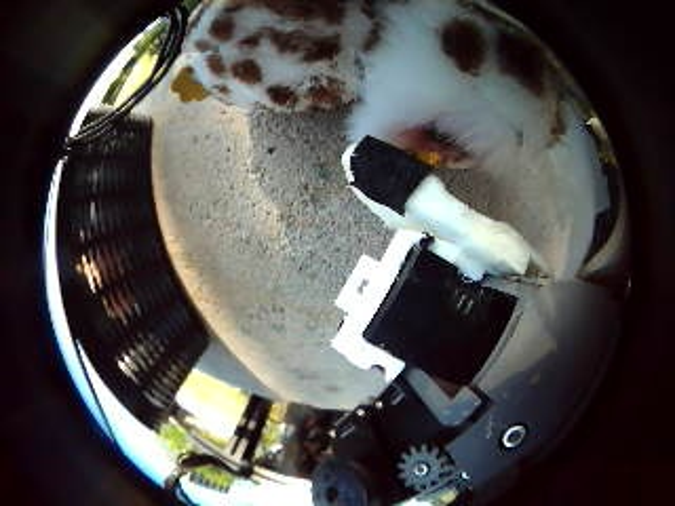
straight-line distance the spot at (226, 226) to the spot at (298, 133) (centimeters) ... 8
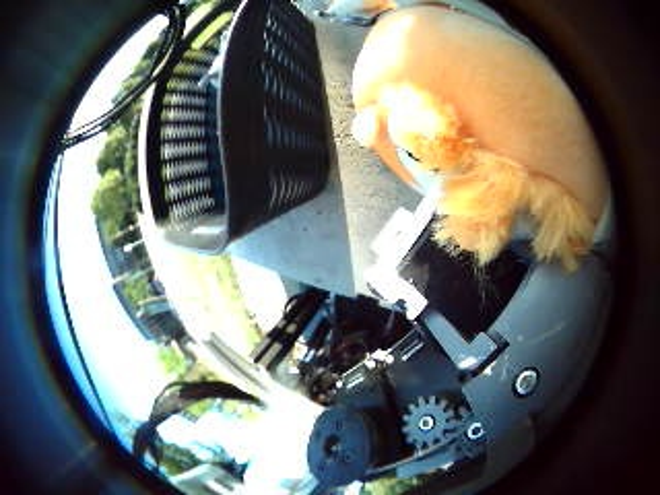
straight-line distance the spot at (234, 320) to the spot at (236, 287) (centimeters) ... 106
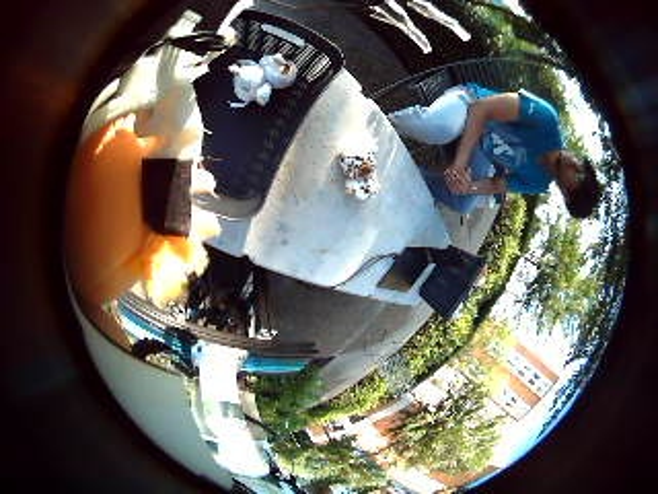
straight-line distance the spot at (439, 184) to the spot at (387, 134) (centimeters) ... 60
